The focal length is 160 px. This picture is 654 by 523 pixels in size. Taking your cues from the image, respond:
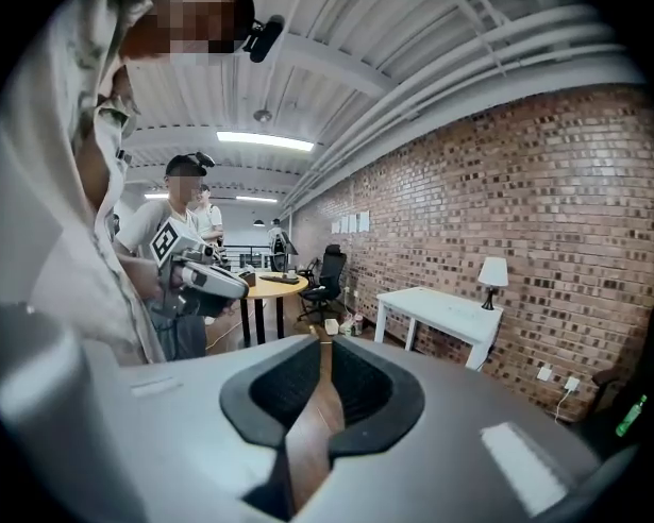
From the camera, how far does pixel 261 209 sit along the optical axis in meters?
4.754

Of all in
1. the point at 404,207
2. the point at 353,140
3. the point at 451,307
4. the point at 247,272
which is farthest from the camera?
the point at 353,140

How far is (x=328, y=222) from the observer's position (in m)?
3.354

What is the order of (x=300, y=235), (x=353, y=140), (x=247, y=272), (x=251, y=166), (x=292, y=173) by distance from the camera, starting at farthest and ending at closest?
(x=300, y=235)
(x=292, y=173)
(x=251, y=166)
(x=353, y=140)
(x=247, y=272)

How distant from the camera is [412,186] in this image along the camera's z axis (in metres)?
1.513

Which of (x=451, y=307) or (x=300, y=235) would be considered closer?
(x=451, y=307)

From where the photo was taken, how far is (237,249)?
4700 mm

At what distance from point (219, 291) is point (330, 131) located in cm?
290.4

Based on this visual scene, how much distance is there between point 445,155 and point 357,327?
212.6 cm

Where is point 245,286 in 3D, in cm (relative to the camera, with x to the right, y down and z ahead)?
(-12.3, 3.8, 22.5)

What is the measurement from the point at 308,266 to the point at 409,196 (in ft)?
9.750

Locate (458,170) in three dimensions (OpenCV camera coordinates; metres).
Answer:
(1.145, -0.783, 1.040)

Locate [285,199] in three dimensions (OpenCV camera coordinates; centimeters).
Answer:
(-130.4, -195.0, 476.2)

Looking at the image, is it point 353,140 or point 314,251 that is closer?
point 353,140

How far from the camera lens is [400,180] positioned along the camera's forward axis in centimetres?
164.3

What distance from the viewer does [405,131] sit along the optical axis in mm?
1457

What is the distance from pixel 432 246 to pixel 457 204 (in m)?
0.443

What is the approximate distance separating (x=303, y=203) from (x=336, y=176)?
202.2 centimetres

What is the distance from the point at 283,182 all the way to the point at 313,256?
84.75 inches

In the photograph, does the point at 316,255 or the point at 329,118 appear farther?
the point at 316,255

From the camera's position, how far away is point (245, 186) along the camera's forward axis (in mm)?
4429

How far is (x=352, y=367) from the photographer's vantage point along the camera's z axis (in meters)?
0.087

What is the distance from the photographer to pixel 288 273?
1720 millimetres
